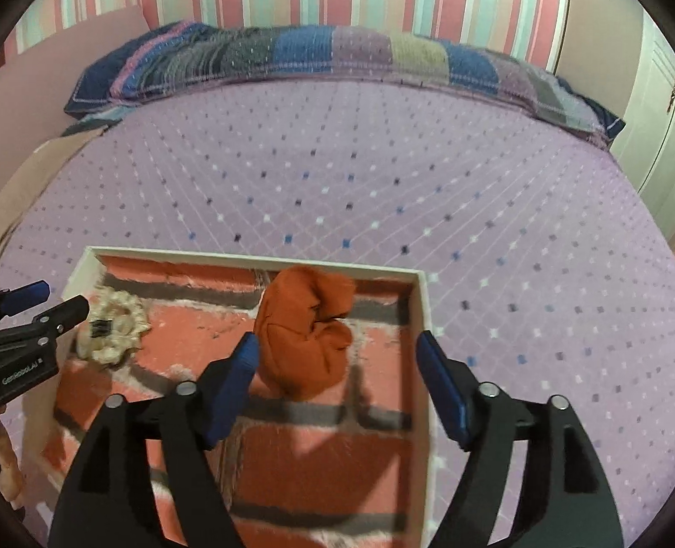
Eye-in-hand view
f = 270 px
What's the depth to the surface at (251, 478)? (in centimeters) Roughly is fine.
13 cm
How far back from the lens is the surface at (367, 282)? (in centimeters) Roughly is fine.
20 cm
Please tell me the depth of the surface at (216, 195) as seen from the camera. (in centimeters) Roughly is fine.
28 cm
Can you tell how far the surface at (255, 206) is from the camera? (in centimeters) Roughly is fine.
27 cm
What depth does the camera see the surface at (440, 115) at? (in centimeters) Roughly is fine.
45 cm
